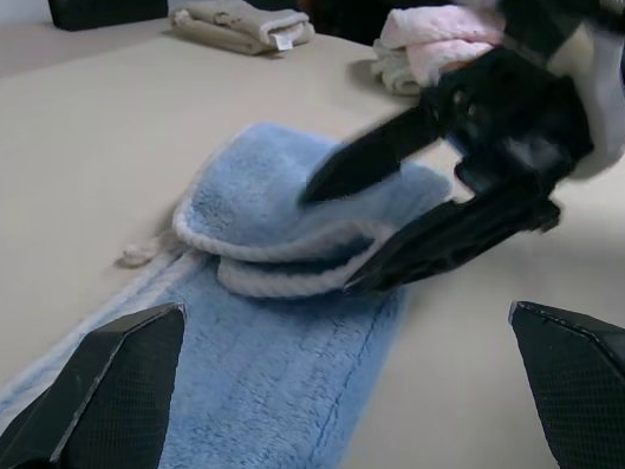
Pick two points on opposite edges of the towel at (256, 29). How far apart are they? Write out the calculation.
Actual size ≈ 18.9 cm
Edge pixels: (170, 10), (310, 41)
Size in pixels = sqrt((310 - 170)^2 + (41 - 10)^2) = 143 px
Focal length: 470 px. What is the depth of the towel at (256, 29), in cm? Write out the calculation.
Distance from the camera = focal length * actual size / size in pixels = 470 * 18.9 / 143 = 62.1 cm
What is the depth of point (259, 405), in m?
0.17
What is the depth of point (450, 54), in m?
0.44
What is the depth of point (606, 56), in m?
0.17
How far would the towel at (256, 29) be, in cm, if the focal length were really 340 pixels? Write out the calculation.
Distance from the camera = focal length * actual size / size in pixels = 340 * 18.9 / 143 = 44.9 cm
